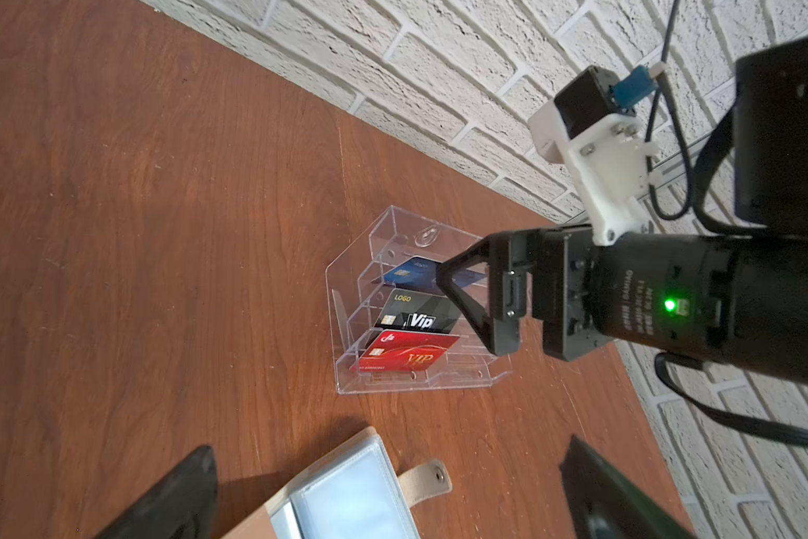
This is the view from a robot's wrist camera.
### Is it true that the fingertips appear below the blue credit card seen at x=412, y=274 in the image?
Yes.

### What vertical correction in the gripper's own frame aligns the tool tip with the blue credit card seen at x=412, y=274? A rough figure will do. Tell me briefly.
The gripper should go 5 cm down.

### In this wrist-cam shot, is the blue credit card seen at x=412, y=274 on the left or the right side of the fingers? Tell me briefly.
Right, I think.

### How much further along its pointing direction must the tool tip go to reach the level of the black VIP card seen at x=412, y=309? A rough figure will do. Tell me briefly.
Looks like 16 cm.

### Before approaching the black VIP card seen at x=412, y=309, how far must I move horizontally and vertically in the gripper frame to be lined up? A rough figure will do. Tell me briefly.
Shift 2 cm right and 7 cm down.

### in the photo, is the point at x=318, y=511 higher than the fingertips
No.

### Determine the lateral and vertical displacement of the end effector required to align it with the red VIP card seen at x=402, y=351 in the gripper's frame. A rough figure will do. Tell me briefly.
Go 1 cm right and 11 cm down.

